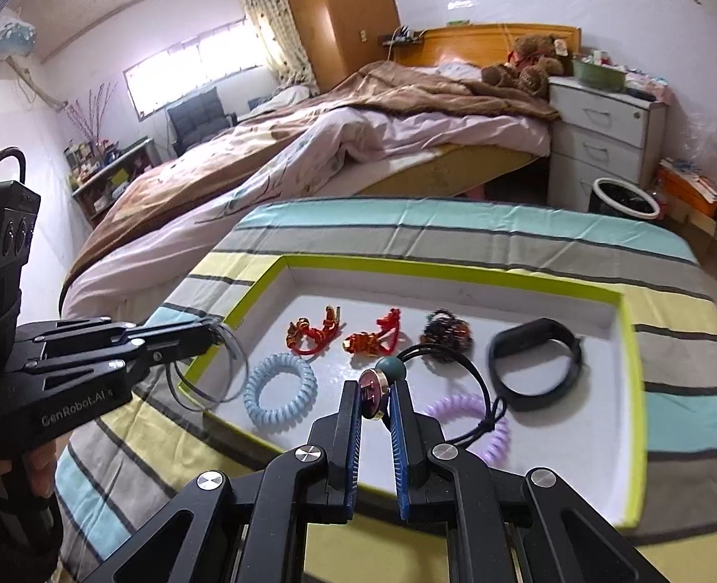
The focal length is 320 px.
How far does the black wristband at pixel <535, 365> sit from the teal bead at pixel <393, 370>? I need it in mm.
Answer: 113 mm
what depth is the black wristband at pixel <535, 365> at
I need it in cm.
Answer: 17.7 cm
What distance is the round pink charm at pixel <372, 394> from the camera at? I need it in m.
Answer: 0.118 m
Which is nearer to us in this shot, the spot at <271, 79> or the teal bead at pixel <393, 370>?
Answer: the teal bead at pixel <393, 370>
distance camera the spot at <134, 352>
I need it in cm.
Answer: 12.3 cm
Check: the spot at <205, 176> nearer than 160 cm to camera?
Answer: yes
